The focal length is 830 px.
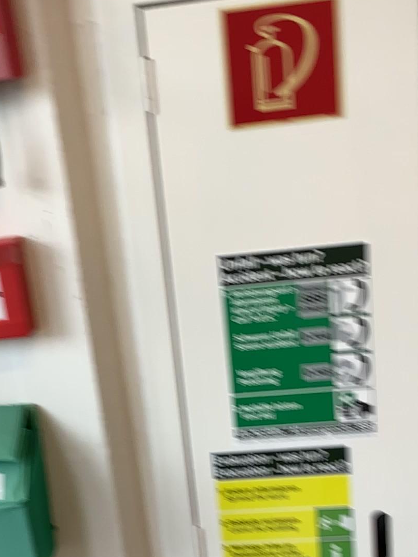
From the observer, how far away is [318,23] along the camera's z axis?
108 centimetres

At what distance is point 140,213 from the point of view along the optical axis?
3.75ft

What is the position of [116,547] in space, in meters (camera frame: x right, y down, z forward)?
(-0.14, 0.41, 1.23)

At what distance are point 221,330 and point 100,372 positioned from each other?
7.2 inches

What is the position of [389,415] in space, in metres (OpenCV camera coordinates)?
(0.26, 0.20, 1.21)

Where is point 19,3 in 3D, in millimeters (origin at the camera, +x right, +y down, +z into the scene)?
(-235, -339, 1038)

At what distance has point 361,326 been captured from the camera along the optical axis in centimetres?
118

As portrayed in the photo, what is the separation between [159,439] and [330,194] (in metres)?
0.43

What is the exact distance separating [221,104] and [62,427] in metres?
0.50

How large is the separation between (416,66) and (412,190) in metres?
0.16

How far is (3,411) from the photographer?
1.16 meters

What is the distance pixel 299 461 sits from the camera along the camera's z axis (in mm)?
1228

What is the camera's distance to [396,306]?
1169mm

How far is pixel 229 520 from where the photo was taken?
1253 millimetres

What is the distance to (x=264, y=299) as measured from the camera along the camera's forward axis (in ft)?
3.83

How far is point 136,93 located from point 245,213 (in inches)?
8.5

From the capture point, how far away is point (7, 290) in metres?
1.11
